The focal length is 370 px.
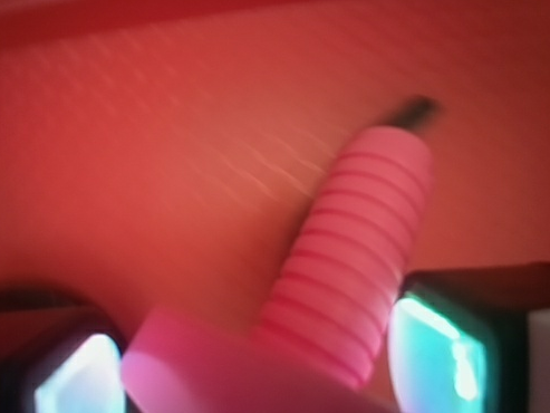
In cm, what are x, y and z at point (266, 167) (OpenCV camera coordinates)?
(-0.3, -1.4, 13.4)

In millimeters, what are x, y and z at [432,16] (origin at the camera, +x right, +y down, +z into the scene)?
(61, -73, 138)

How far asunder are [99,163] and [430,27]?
134 millimetres

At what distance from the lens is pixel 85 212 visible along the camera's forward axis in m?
0.129

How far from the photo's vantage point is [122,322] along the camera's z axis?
130mm

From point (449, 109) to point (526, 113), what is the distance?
0.033 metres

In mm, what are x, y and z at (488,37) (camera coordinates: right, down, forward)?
(84, -66, 141)

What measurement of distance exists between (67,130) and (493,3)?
17.2cm

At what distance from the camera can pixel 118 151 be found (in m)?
0.129

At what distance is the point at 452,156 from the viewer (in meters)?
0.140

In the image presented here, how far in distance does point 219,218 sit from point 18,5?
0.112 m

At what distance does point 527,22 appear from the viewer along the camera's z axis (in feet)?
0.466

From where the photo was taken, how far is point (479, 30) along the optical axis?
0.140 metres

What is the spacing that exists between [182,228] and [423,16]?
0.397ft

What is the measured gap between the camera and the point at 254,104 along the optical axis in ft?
0.438

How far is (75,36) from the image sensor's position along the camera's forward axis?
0.128 metres

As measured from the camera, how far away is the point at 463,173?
5.51 inches

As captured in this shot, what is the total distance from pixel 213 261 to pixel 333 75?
81 millimetres
